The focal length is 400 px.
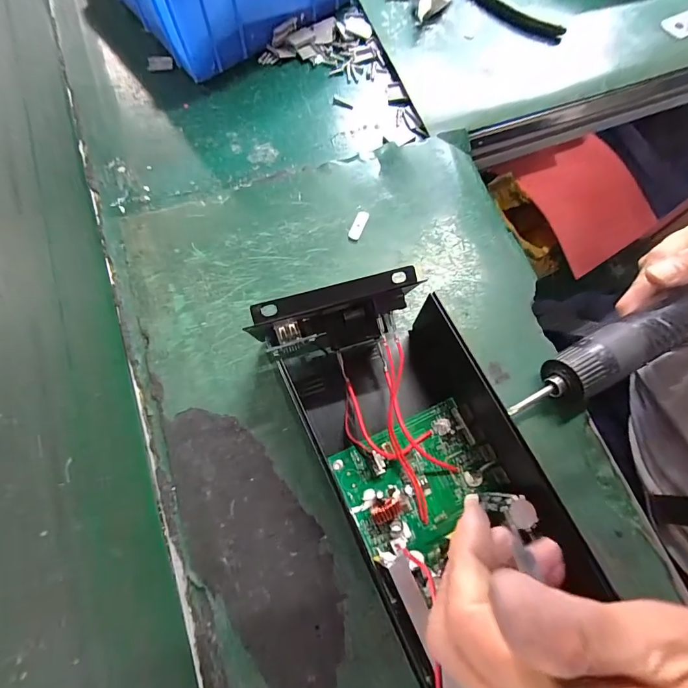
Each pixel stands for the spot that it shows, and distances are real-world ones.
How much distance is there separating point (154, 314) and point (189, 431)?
0.090 m

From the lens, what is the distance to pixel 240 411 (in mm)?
267

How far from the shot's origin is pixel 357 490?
0.243 meters

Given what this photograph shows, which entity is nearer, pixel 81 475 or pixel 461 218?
pixel 81 475

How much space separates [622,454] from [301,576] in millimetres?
377

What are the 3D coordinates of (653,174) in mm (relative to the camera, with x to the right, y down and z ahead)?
(633, -346, 813)

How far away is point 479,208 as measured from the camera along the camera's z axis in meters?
0.318

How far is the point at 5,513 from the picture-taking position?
0.832 ft

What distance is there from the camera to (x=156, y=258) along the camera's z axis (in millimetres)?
302

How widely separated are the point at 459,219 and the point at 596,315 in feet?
0.816

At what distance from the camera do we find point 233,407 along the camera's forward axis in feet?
0.880

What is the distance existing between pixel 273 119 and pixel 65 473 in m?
0.320

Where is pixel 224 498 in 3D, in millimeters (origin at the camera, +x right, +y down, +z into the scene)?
(-75, 98, 252)

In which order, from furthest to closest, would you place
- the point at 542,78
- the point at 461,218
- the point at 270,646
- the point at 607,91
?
the point at 542,78 → the point at 607,91 → the point at 461,218 → the point at 270,646

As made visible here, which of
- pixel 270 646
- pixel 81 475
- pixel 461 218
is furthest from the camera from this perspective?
pixel 461 218

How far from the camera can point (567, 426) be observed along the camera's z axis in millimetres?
266

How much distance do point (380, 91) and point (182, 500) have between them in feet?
1.209

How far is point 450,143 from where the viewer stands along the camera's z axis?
0.332 meters

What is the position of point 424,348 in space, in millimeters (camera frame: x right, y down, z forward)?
(59, 4, 292)

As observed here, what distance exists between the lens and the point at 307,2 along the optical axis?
0.357 m

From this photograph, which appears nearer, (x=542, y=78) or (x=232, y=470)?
(x=232, y=470)

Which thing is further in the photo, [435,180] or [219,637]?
[435,180]

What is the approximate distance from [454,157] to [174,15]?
0.773 ft
